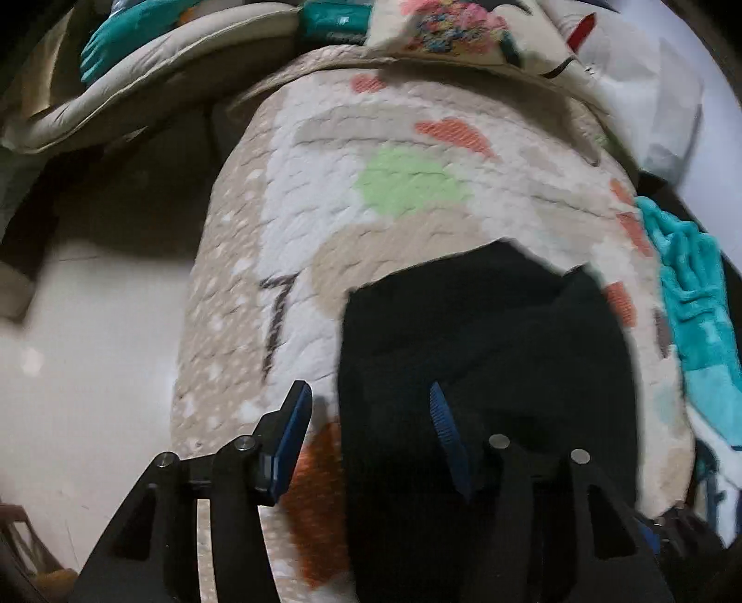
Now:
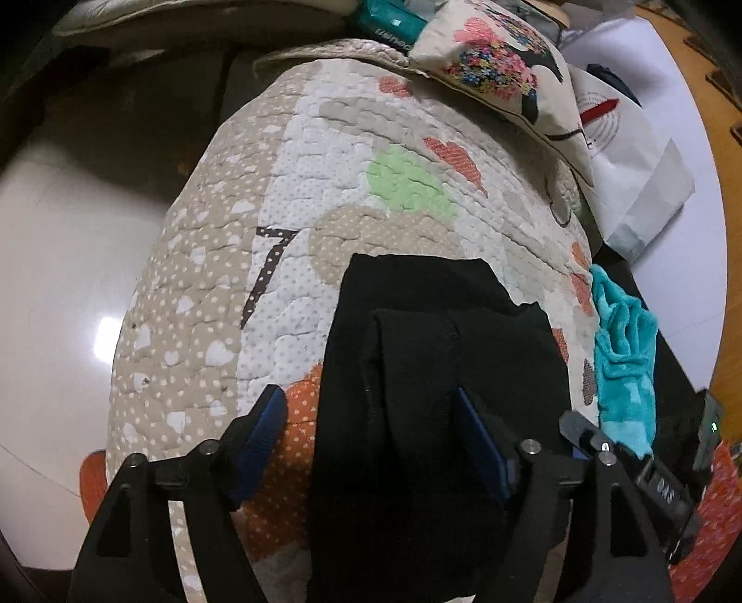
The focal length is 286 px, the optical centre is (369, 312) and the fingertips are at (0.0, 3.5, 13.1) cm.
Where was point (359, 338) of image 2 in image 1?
[360, 383]
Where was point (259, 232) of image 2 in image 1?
[262, 285]
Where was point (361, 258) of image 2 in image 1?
[355, 293]
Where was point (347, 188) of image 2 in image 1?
[340, 210]
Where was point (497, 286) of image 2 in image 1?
[526, 264]
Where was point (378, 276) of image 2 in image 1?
[376, 307]
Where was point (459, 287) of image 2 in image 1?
[474, 285]
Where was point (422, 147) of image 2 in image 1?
[414, 135]
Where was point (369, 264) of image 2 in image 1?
[364, 298]
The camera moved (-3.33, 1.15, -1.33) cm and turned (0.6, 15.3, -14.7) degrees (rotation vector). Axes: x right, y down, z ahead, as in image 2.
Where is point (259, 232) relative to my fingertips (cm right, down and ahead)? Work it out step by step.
Same point in image 1: (262, 285)
Lens distortion: small
Corrected for the turn = (262, 285) rotated by (-0.6, -15.3, 14.7) degrees = (176, 243)
Parallax in x = 176 − 259 = -83 px
Pixels from centre = 176 − 369 = -193 px
Depth = (focal length × move right − pixels from centre × move ahead) ÷ parallax = (286 × (-3.33) − (-193) × (-1.33)) ÷ (-83) = (-952.38 − 256.69) ÷ (-83) = -1209.07 ÷ (-83) = 14.6 cm
Right of the camera ≈ -6.2 cm
Down from the camera ≈ -4.5 cm
From the fingertips = (right, down, depth) − fingertips = (-6.2, -4.5, 14.6) − (0.0, 3.5, 13.1) = (-6.2, -8.0, 1.5) cm
Between the fingers? no
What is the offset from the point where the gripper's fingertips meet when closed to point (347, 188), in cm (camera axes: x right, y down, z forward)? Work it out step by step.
Same point in image 1: (340, 210)
Lens distortion: small
Corrected for the turn = (340, 210) rotated by (-0.6, -15.3, 14.7) degrees = (289, 194)
Parallax in x = 289 − 347 = -58 px
Pixels from centre = 289 − 369 = -80 px
Depth = (focal length × move right − pixels from centre × move ahead) ÷ parallax = (286 × (-3.33) − (-80) × (-1.33)) ÷ (-58) = (-952.38 − 106.4) ÷ (-58) = -1058.78 ÷ (-58) = 18.3 cm
Right of the camera ≈ -1.5 cm
Down from the camera ≈ -8.5 cm
From the fingertips = (right, down, depth) − fingertips = (-1.5, -8.5, 18.3) − (0.0, 3.5, 13.1) = (-1.5, -12.0, 5.2) cm
Between the fingers? no
